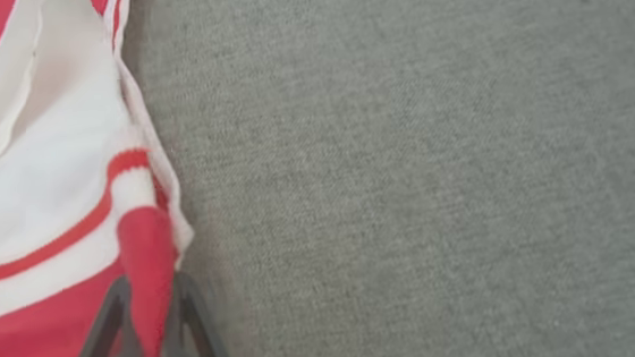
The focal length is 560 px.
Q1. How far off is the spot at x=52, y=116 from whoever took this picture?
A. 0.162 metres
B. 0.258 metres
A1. A.

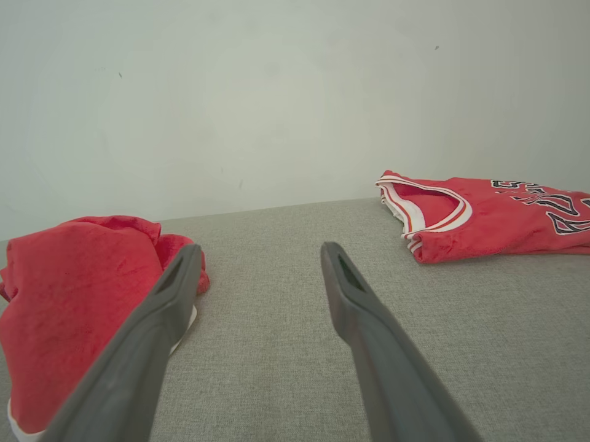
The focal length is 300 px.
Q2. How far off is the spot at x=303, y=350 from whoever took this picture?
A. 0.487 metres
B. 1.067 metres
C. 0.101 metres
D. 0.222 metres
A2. D.

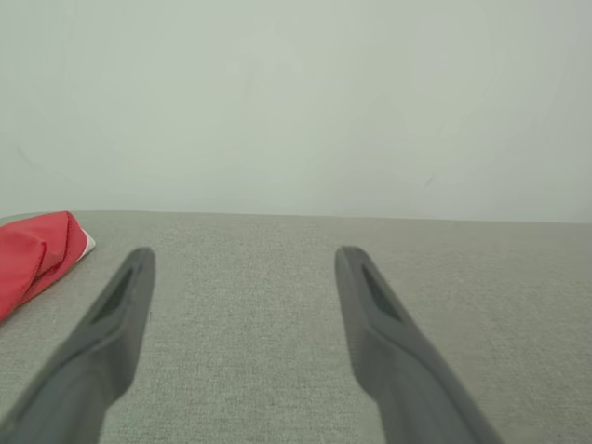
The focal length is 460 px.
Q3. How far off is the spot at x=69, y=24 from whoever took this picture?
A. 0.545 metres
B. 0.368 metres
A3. A.

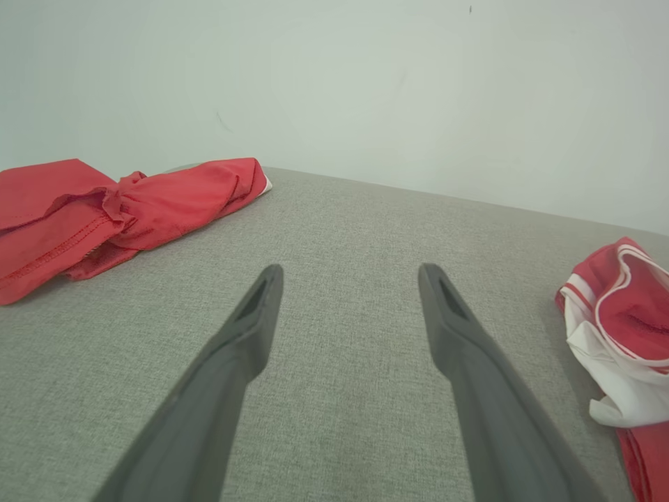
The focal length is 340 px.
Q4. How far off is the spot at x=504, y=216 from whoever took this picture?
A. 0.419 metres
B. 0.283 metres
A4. A.

